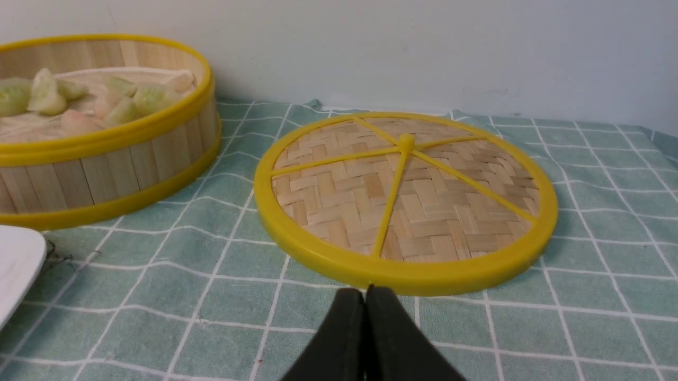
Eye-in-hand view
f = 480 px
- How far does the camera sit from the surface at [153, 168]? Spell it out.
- Fifteen inches
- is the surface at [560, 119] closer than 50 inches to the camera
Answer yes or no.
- Yes
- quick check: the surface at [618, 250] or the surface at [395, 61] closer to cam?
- The surface at [618, 250]
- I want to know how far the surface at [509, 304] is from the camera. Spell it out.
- Twelve inches
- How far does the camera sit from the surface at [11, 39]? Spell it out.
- Twenty-two inches
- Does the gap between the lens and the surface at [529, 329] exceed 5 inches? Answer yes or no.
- Yes
